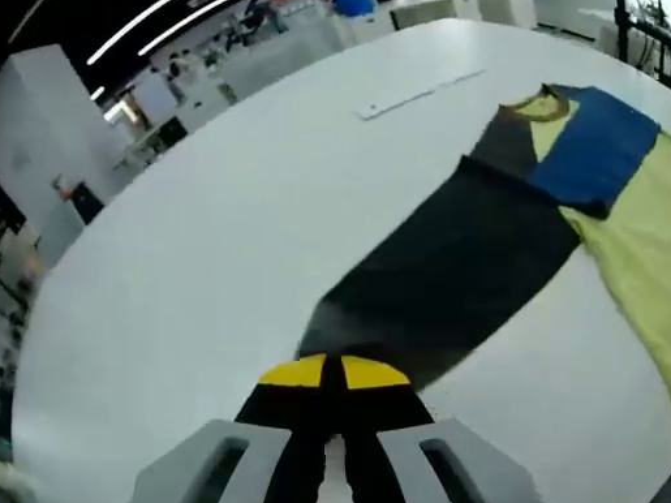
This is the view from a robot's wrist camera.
### how far away is the spot at pixel 288,20 from the camera in this shot
1) 1199 mm
2) 1709 mm
2)

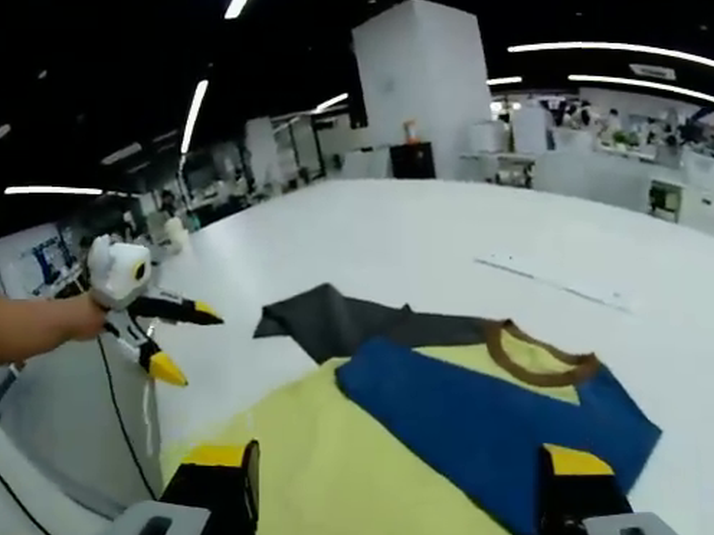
### how far away is the spot at pixel 419,309 from the camera in this shot
1) 889 mm
2) 415 mm
2)

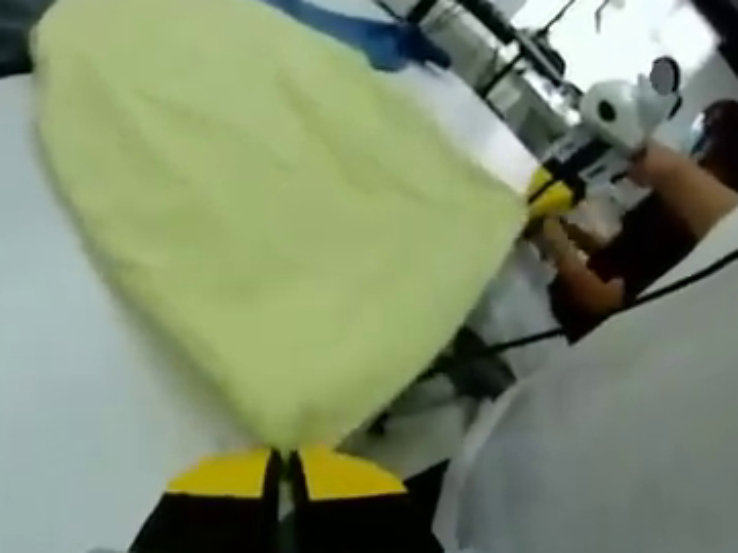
### how far away is the spot at pixel 347,144 from the camera in this shot
1) 186 mm
2) 294 mm
2)

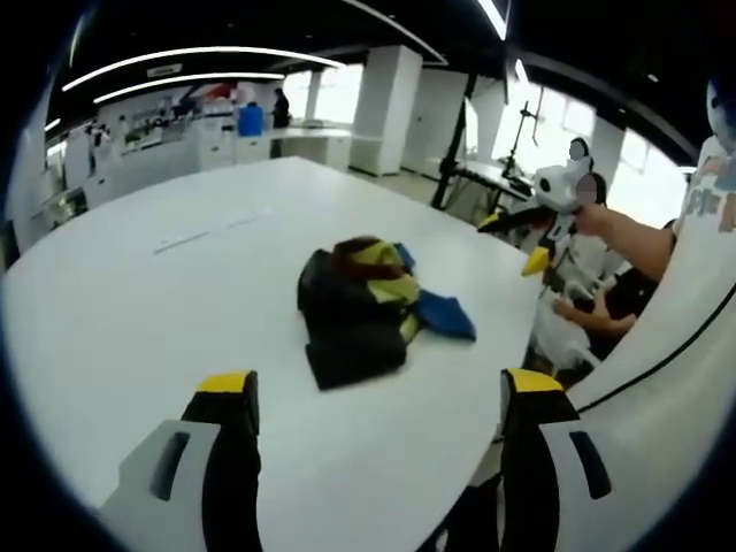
### how far away is the spot at pixel 414,248 from the camera in this shot
1) 701 mm
2) 499 mm
3) 355 mm
2)

